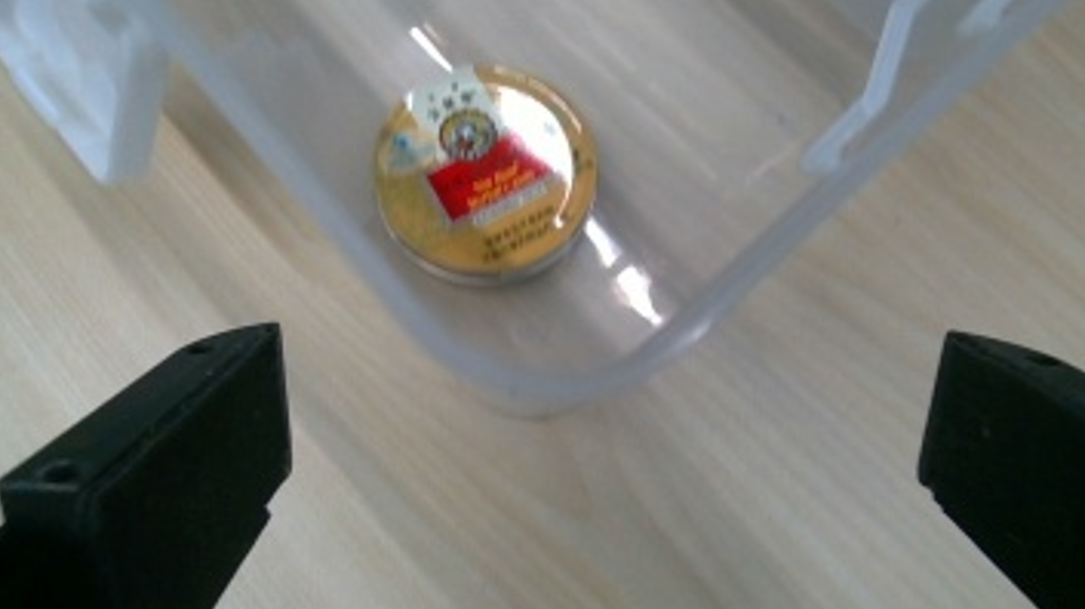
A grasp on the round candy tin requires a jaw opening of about 7.4 cm.
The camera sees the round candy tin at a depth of 21.5 cm.
